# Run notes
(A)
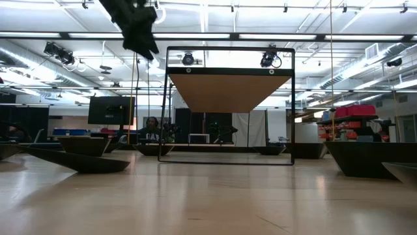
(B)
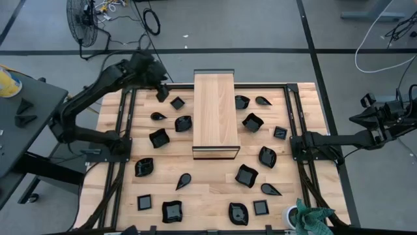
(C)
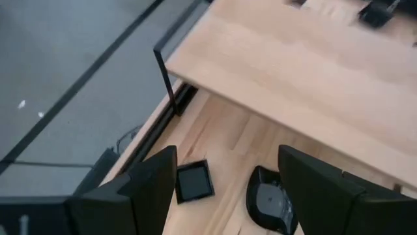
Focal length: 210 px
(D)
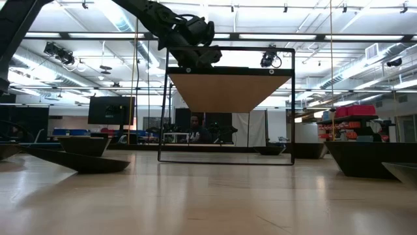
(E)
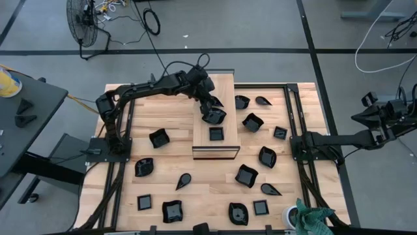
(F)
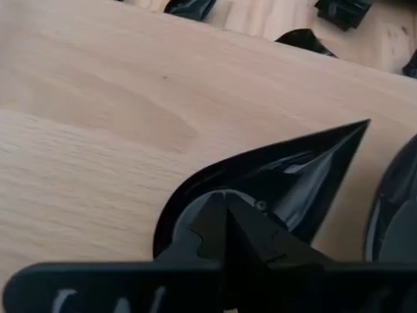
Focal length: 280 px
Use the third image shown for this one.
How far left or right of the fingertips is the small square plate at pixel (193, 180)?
left: 0.039 metres

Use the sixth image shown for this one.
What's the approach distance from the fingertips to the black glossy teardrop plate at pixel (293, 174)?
around 0.012 metres

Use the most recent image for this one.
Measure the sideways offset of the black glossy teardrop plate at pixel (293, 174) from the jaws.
right: 0.029 metres

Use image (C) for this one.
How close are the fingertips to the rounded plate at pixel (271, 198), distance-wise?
around 0.259 metres

